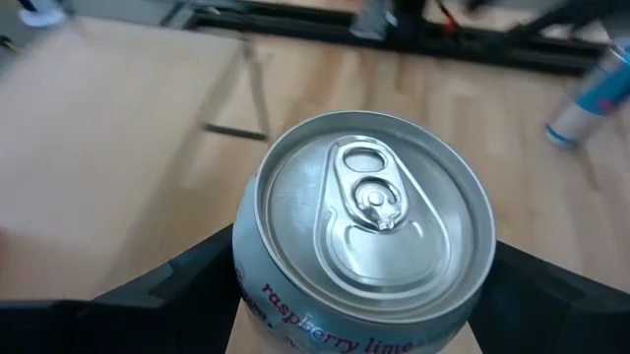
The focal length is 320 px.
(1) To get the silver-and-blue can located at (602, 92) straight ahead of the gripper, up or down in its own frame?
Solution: up
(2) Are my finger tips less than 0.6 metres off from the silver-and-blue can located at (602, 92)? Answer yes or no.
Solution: yes
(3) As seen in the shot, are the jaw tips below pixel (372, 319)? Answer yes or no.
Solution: no
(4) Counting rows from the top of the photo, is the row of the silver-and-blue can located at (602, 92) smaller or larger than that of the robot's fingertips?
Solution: smaller
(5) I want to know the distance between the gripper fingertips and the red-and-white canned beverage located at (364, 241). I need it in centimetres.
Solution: 3.5 centimetres
